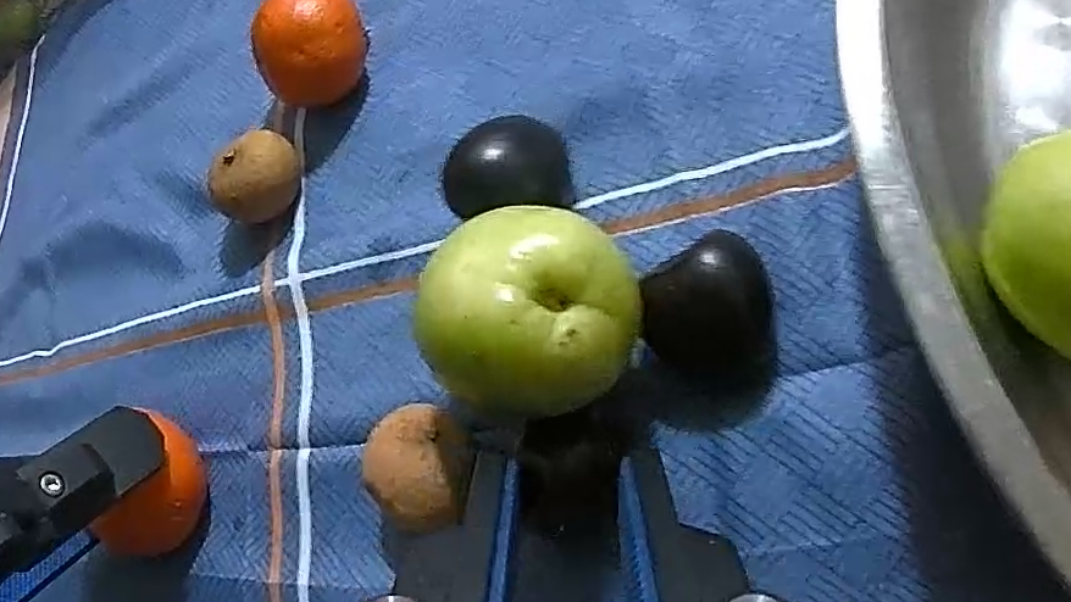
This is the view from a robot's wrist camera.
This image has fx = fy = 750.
Suppose the green apple at (525, 308) is dragged straight away from the small orange at (308, 34). Which way does it move in the camera's view, left or right?

right

Seen from the camera, does reaching the green apple at (525, 308) from its left put the hand between the small orange at (308, 34) and the green apple at (525, 308)?

yes

Plotting raw top-origin pixel (x, y) centers on a standard y-up chart, which point sits nearer the chart's bottom, the small orange at (308, 34) or the green apple at (525, 308)?

the small orange

